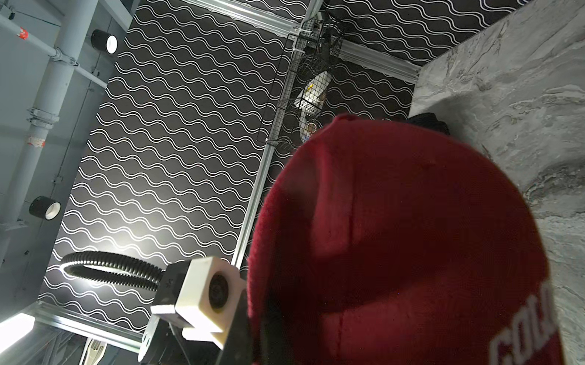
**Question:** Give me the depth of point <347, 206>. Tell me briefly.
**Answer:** It's 9.2 cm away.

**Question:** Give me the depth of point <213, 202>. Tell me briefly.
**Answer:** It's 77.3 cm away.

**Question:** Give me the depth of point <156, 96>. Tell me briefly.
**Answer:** It's 72.5 cm away.

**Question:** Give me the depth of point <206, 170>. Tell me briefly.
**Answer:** It's 76.6 cm away.

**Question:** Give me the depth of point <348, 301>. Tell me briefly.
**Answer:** It's 9.4 cm away.

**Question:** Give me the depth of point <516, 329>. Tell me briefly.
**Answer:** It's 10.6 cm away.

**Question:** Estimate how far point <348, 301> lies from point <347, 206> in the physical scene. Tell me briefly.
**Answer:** That's roughly 3.1 cm.

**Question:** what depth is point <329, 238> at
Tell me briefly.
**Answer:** I'd say 9.2 cm.

